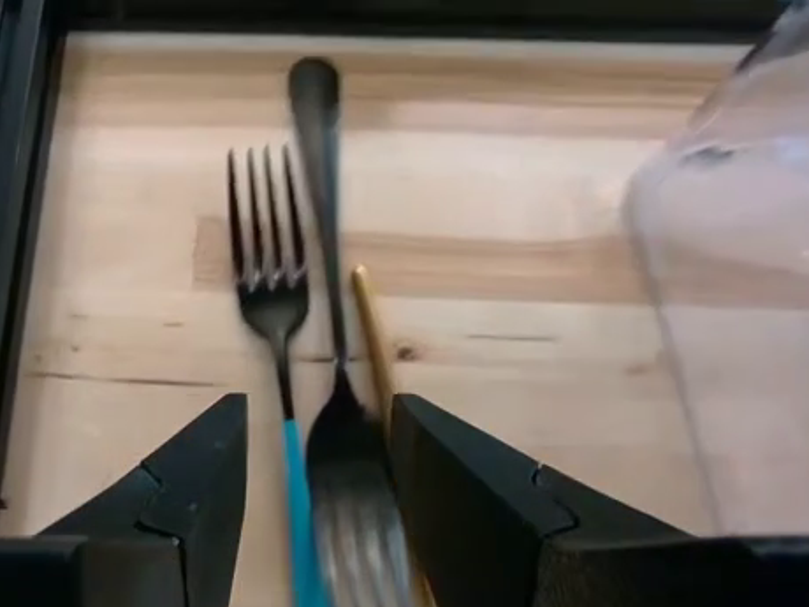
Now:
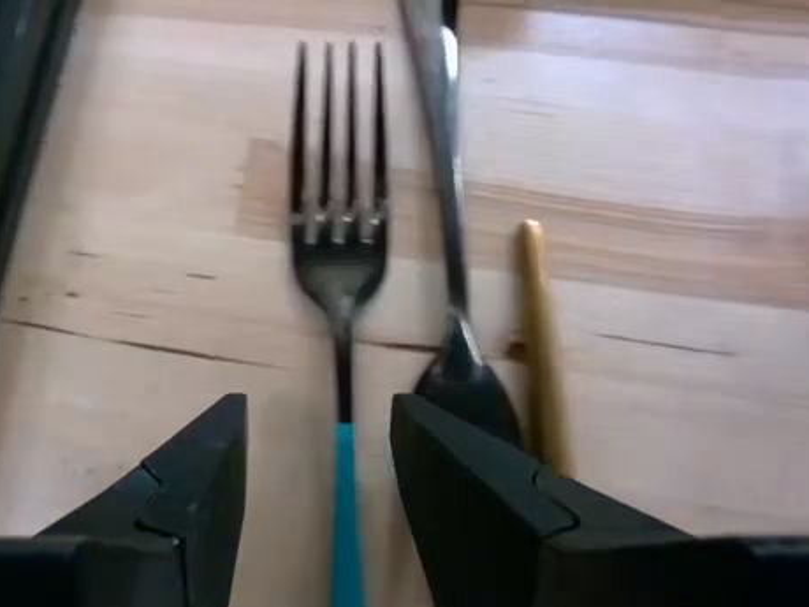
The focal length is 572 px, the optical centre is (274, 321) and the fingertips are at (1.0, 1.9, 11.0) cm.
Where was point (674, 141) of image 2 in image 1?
[502, 190]
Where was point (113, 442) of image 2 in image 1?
[118, 460]
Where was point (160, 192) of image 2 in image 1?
[134, 263]
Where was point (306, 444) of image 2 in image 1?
[263, 447]
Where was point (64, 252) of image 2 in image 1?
[65, 317]
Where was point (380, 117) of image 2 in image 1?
[292, 196]
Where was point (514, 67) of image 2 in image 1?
[385, 143]
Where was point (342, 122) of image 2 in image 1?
[265, 205]
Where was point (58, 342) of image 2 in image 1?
[69, 386]
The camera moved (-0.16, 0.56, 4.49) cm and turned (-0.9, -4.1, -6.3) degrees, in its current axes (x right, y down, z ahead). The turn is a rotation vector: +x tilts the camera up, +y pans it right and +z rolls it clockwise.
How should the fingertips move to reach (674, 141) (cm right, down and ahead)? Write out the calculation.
Same point in image 1: (502, 190)
Lens distortion: small
Without the rotation = (502, 190) rotated by (0.9, 4.1, 6.3) degrees = (566, 205)
Shift in x = 566 - 674 = -108 px
Pixels from centre = 566 - 274 = 292 px
Depth = (focal length * move right - pixels from centre * move ahead) / shift = (572 * (-0.16) - 292 * 4.49) / (-108) = (-91.52 - 1311.08) / (-108) = -1402.6 / (-108) = 13.0 cm
Right of the camera = (x - centre x) * depth / focal length = (674 - 274) * 13.0 / 572 = 9.1 cm
Down from the camera = (y - centre y) * depth / focal length = (141 - 321) * 13.0 / 572 = -4.1 cm
Offset = (right, down, depth) - fingertips = (9.1, -4.1, 13.0) - (1.0, 1.9, 11.0) = (8.1, -6.0, 2.0) cm
If I closed now, would that point be between the fingertips? no
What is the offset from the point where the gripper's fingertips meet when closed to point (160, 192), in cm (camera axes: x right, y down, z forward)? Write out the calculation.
Same point in image 1: (134, 263)
Lens distortion: small
Without the rotation = (134, 263) rotated by (0.9, 4.1, 6.3) degrees = (184, 242)
Shift in y = 242 - 192 = 50 px
Pixels from centre = 242 - 321 = -79 px
Depth = (focal length * move down - pixels from centre * move ahead) / shift = (572 * 0.56 - (-79) * 4.49) / 50 = (320.32 - (-354.71)) / 50 = 675.03 / 50 = 13.5 cm
Right of the camera = (x - centre x) * depth / focal length = (160 - 274) * 13.5 / 572 = -2.7 cm
Down from the camera = (y - centre y) * depth / focal length = (192 - 321) * 13.5 / 572 = -3.0 cm
Offset = (right, down, depth) - fingertips = (-2.7, -3.0, 13.5) - (1.0, 1.9, 11.0) = (-3.7, -4.9, 2.5) cm
If I closed now, would that point be between the fingertips? no
